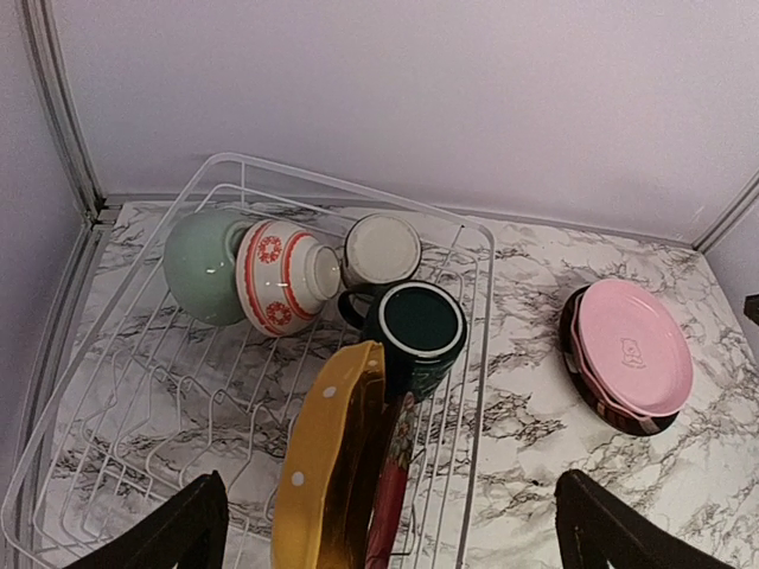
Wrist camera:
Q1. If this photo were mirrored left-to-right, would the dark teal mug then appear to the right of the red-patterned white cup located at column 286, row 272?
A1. no

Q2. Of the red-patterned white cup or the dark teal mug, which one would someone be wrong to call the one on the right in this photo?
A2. the red-patterned white cup

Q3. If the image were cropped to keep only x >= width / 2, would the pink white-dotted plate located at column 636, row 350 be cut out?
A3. no

